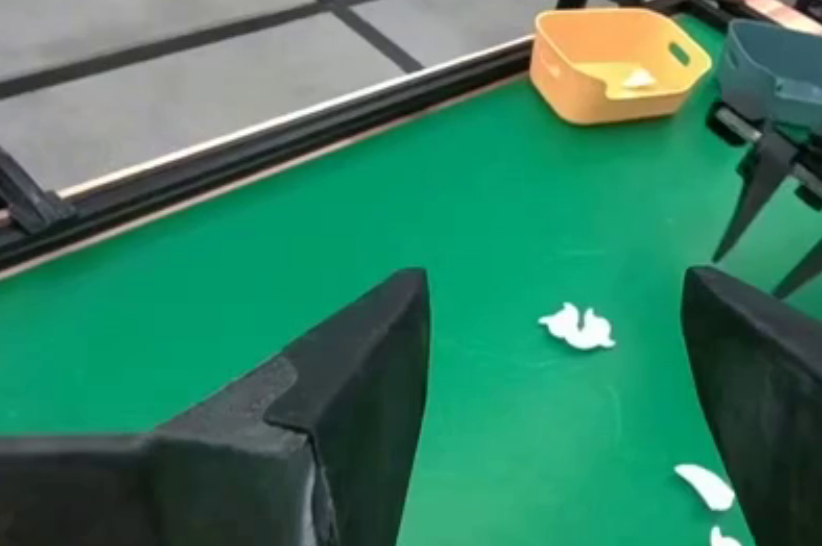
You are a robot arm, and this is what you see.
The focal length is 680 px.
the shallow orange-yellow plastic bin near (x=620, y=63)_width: 0.17 m
